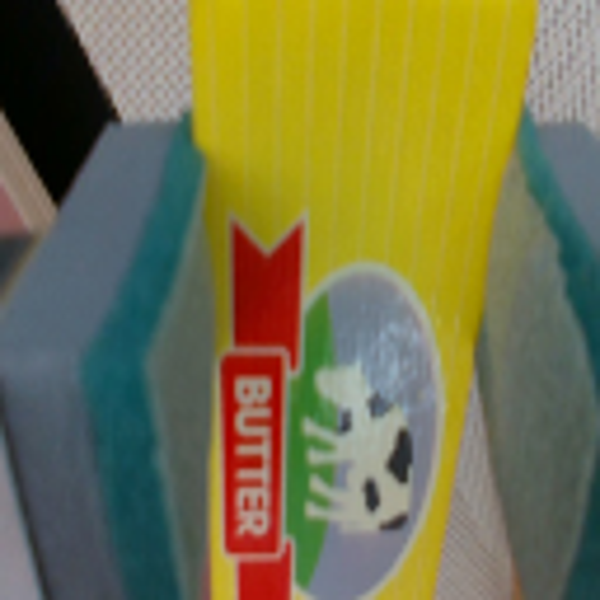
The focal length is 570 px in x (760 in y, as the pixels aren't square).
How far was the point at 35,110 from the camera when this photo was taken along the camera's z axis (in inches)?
6.71

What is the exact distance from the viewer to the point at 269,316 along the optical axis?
8.2 cm

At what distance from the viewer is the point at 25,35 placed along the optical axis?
16.5 centimetres

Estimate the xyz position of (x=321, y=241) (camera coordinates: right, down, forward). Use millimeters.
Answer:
(3, -7, 78)

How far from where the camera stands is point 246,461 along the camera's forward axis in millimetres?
89

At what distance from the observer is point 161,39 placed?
166 mm

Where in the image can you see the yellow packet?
(353, 142)

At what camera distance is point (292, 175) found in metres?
0.075

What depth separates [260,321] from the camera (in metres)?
0.082

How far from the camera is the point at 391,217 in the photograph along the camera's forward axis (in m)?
0.078
